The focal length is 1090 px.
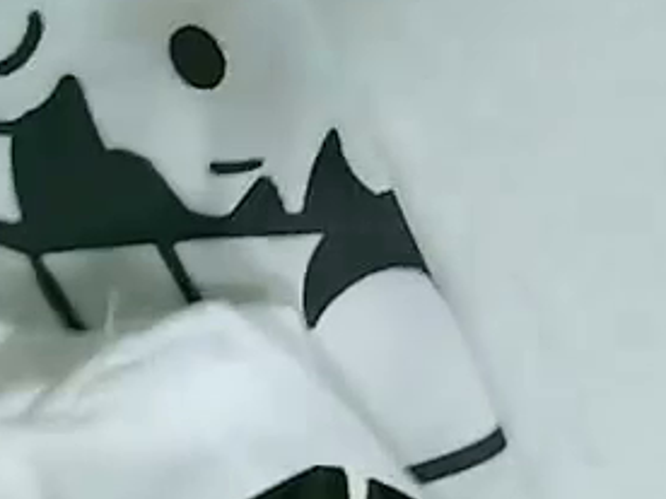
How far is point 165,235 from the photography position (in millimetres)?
184

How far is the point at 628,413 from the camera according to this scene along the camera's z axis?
202 mm

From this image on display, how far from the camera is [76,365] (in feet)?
0.60

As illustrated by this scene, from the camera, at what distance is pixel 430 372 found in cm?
19.5

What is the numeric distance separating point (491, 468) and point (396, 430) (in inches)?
0.79

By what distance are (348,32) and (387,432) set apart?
0.07 meters

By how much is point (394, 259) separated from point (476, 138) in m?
0.03

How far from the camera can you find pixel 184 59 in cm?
18.1

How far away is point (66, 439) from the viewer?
0.597 feet

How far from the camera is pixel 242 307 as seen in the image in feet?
0.61

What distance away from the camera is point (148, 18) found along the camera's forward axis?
0.18 meters

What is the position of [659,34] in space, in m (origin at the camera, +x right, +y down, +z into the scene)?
(0.059, -0.038, 0.197)

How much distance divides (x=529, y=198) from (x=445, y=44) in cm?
3.1

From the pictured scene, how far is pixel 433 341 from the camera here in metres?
0.20

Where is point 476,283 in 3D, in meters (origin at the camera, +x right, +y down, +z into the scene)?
(0.026, 0.006, 0.193)

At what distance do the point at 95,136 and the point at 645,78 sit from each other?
0.317 ft

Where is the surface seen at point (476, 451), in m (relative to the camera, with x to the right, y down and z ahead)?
(0.027, 0.038, 0.198)

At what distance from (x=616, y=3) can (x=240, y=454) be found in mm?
103
